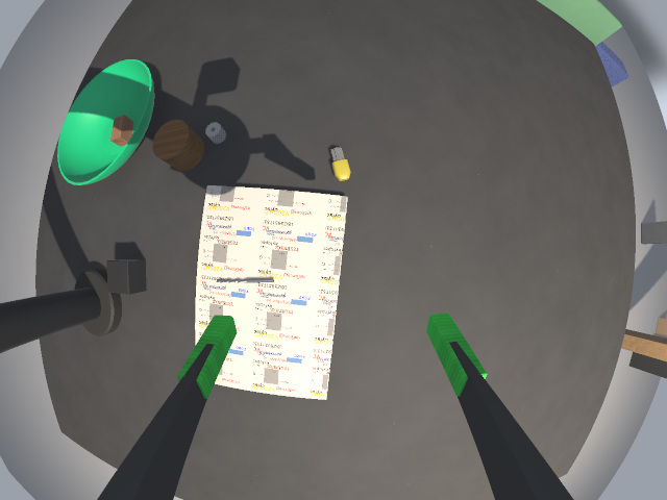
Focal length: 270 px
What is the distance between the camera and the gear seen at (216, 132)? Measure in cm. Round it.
25
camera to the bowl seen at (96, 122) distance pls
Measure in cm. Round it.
25
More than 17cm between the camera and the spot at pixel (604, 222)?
yes
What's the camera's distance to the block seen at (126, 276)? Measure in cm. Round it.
23
